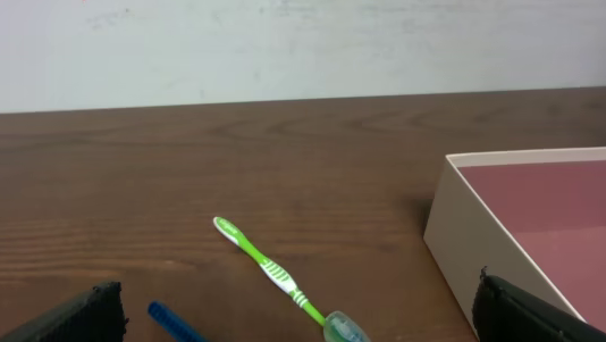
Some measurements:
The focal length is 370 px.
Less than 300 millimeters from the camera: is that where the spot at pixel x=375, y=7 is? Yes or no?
no
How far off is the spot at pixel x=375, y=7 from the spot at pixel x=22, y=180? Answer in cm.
51.8 centimeters
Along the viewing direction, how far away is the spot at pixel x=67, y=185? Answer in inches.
15.9 inches
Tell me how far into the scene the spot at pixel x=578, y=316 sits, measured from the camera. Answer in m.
0.183 meters
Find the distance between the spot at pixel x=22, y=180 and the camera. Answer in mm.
410 millimeters
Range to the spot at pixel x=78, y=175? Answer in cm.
42.1 centimeters
